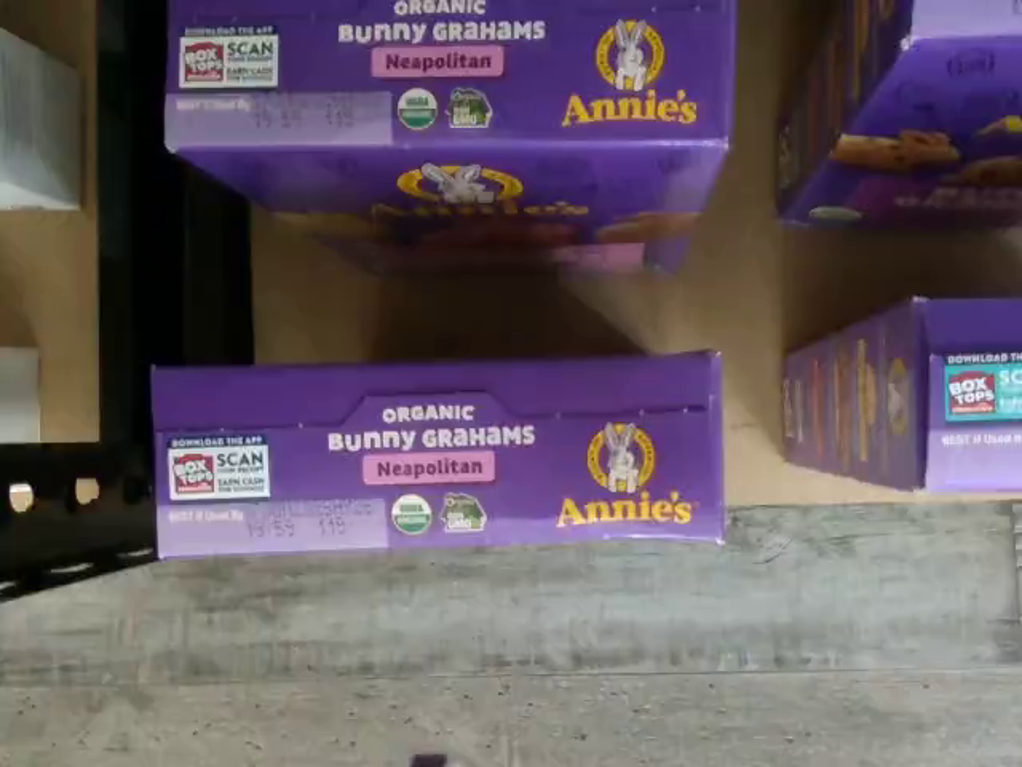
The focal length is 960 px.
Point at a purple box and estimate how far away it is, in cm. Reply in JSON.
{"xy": [491, 454], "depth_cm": 22.5}
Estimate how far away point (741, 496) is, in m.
0.42
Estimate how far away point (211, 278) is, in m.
0.41
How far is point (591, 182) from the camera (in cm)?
25.8
